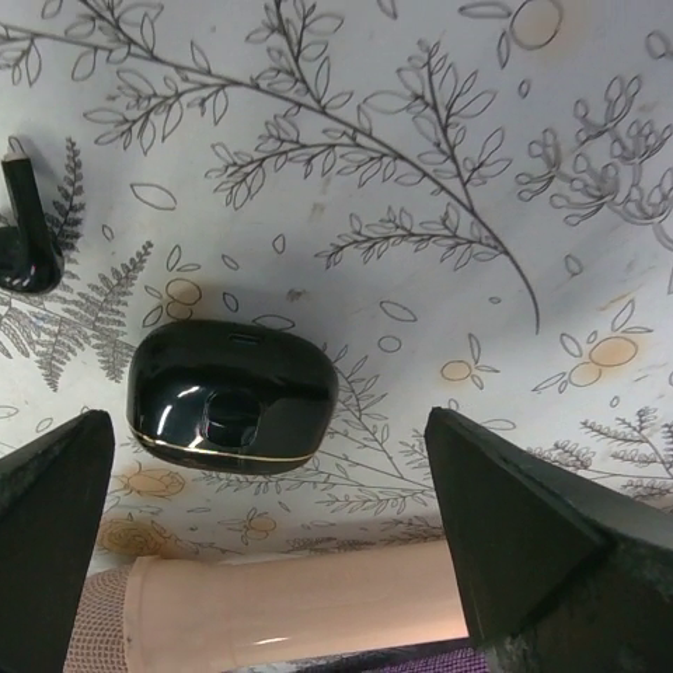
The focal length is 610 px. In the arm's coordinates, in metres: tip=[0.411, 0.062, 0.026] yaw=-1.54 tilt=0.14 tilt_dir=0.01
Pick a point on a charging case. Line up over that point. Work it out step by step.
Charging case: pixel (230, 400)
Where the gripper would land: (268, 414)
Gap right in the picture ≈ -0.009 m
Gap up in the picture ≈ 0.003 m
Picture right, in the arm's axes = (cos(yaw), sin(yaw)) = (cos(-1.54), sin(-1.54)) = (0.031, -1.000)
Picture up, in the arm's axes = (-sin(yaw), cos(yaw)) = (1.000, 0.031)
Move = gap right · picture right + gap up · picture up = -0.009 · (0.031, -1.000) + 0.003 · (1.000, 0.031) = (0.003, 0.009) m
Goal = tip + move = (0.411, 0.062) + (0.003, 0.009) = (0.414, 0.071) m
Distance to move = √(0.003² + 0.009²) = 0.009 m
Lined up before the move (within 0.02 m)? 0.009 < 0.02, so yes
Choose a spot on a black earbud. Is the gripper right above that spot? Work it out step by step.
Black earbud: pixel (20, 260)
Where the gripper would land: (268, 414)
Gap right in the picture ≈ -0.054 m
Gap up in the picture ≈ 0.039 m
Picture right, in the arm's axes = (cos(yaw), sin(yaw)) = (cos(-1.54), sin(-1.54)) = (0.031, -1.000)
Picture up, in the arm's axes = (-sin(yaw), cos(yaw)) = (1.000, 0.031)
Move = gap right · picture right + gap up · picture up = -0.054 · (0.031, -1.000) + 0.039 · (1.000, 0.031) = (0.037, 0.055) m
Goal = tip + move = (0.411, 0.062) + (0.037, 0.055) = (0.448, 0.117) m
Distance to move = √(0.037² + 0.055²) = 0.066 m
Lined up (within 0.02 m)? 0.066 ≥ 0.02, so no
